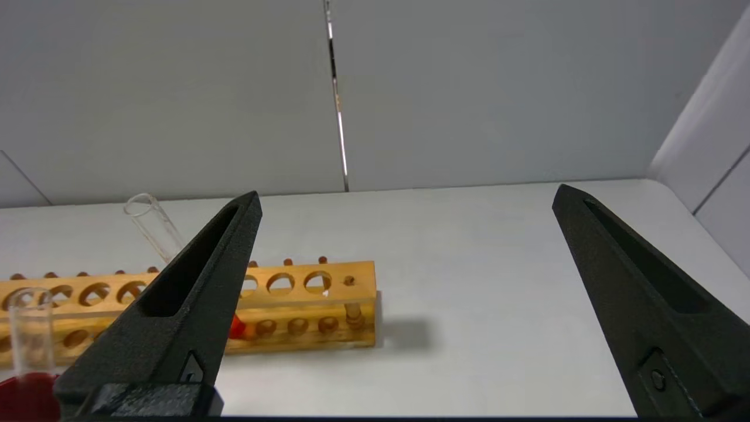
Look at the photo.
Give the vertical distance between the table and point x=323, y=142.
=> about 80 mm
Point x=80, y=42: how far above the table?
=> about 205 mm
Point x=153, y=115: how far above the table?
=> about 124 mm
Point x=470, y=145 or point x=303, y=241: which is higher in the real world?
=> point x=470, y=145
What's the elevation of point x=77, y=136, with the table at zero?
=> about 102 mm
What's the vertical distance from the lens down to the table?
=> about 340 mm
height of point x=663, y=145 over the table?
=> about 55 mm
